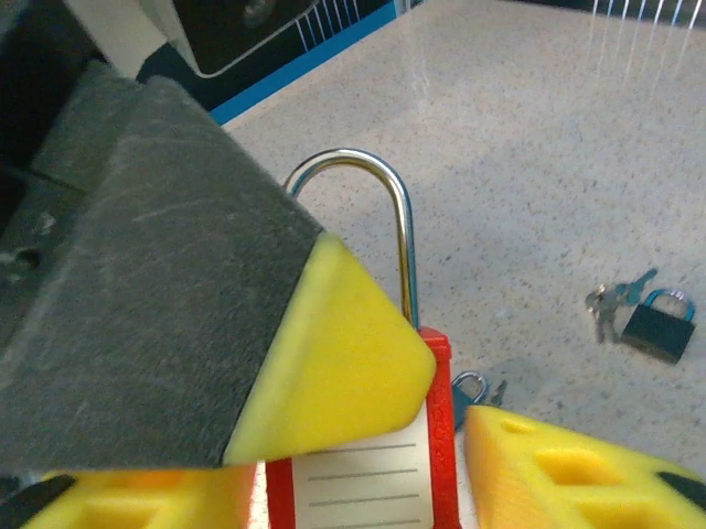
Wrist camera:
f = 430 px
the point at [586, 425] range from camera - 247 millimetres
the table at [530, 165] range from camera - 392 millimetres
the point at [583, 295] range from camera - 298 millimetres
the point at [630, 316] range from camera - 281 millimetres
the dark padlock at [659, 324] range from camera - 262 millimetres
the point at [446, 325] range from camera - 310 millimetres
